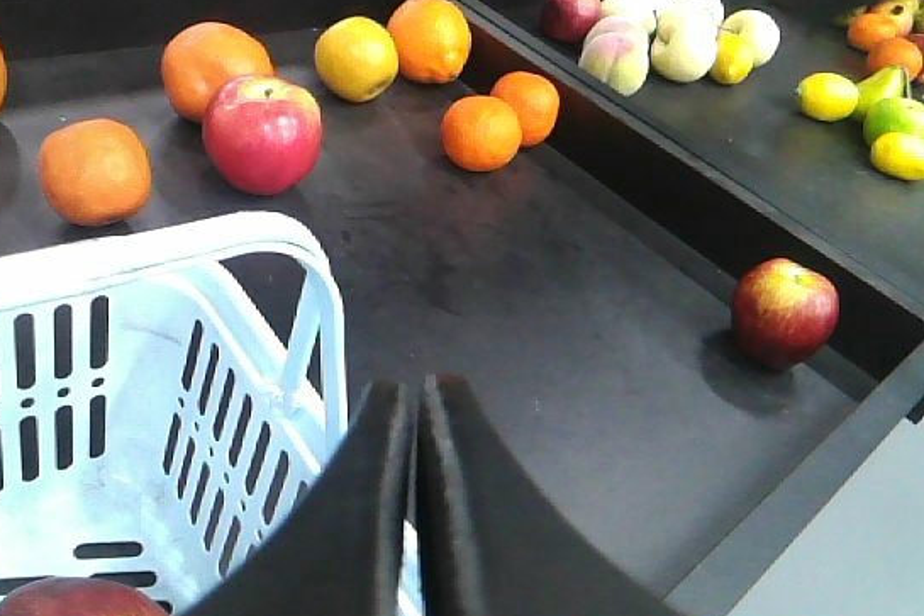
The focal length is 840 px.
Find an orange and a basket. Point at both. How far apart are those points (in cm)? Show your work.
Orange: at (94, 172), depth ≈ 57.2 cm
Basket: at (105, 414), depth ≈ 43.6 cm
Offset across the image ≈ 14.7 cm
Depth offset = 57.2 − 43.6 = 13.6 cm
Straight-line distance = √(offset across the image² + depth offset²) = √(14.7² + 13.6²) = 20.0 cm
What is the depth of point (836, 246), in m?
0.727
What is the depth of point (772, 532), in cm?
45.9
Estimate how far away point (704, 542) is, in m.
0.530
